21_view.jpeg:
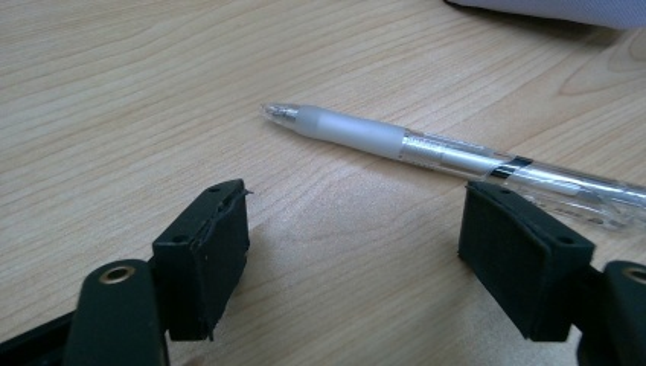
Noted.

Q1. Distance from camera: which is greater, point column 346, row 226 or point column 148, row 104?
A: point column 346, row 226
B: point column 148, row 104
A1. B

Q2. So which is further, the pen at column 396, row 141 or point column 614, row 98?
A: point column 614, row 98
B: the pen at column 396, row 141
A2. A

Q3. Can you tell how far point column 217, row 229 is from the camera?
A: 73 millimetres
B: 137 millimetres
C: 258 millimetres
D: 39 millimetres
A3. A

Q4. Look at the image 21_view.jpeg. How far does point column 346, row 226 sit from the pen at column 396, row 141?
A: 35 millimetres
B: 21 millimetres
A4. A

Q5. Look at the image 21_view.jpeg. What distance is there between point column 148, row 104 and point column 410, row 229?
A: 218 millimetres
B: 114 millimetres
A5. B

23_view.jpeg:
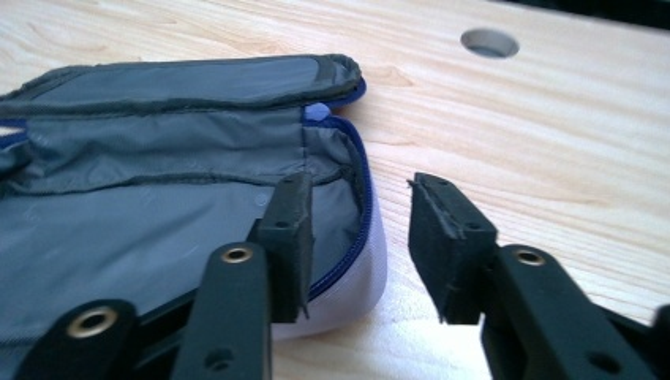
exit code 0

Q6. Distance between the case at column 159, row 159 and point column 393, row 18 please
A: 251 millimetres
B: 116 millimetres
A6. A

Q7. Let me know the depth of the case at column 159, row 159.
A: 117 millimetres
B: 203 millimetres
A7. B

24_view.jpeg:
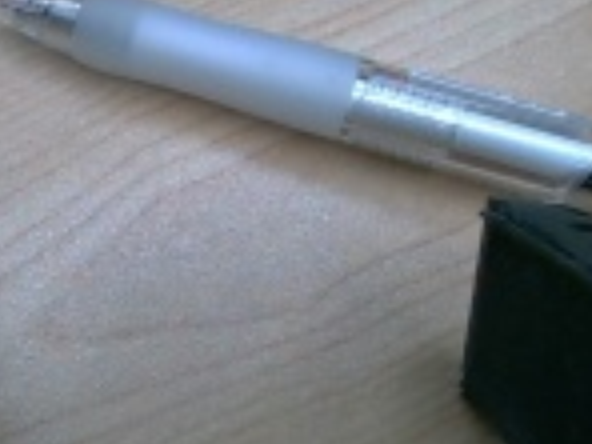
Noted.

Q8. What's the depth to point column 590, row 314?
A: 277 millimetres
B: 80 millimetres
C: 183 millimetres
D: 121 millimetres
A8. B

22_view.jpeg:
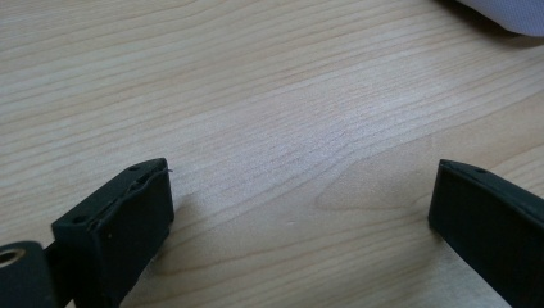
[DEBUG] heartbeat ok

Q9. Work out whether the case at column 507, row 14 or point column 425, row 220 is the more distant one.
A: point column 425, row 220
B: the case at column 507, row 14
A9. B

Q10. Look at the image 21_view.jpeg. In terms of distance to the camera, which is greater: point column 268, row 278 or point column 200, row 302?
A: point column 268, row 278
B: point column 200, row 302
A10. A

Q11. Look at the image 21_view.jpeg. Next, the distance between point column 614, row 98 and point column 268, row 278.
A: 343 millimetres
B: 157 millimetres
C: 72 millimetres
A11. B

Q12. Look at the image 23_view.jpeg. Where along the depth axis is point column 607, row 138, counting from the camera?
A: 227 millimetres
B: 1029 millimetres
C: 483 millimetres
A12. A

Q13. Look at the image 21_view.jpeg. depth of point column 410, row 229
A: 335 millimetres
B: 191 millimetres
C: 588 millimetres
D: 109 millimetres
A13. D

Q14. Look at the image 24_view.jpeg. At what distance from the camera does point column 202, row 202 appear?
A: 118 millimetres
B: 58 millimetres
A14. A

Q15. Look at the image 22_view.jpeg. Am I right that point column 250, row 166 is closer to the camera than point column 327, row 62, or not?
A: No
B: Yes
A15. B

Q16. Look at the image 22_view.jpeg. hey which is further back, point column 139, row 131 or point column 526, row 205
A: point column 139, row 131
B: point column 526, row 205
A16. A

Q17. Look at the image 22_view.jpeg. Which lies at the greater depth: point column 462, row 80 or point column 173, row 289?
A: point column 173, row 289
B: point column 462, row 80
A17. B

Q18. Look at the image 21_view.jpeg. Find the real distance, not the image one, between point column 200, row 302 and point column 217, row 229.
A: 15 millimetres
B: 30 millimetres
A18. A

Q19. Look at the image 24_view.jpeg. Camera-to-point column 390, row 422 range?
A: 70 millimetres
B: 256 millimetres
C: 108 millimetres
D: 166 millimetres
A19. C

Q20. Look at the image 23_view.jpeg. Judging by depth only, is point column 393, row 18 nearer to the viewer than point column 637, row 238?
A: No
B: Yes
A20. A

